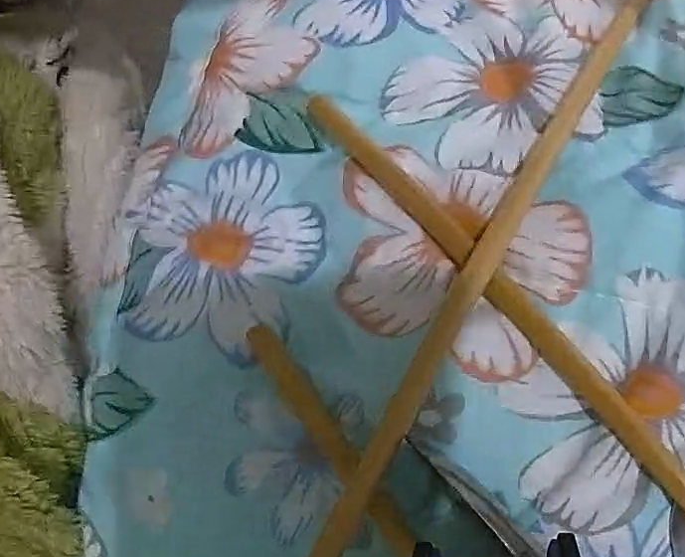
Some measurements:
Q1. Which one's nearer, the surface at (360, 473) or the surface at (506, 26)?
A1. surface at (360, 473)

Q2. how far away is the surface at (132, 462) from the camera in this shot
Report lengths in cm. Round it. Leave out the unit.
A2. 20

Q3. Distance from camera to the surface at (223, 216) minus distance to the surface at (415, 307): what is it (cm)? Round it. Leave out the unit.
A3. 3

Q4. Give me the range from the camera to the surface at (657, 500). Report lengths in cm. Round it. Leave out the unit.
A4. 14

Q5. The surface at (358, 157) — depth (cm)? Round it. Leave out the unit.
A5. 20

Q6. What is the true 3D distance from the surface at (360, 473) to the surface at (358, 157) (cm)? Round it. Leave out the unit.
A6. 10

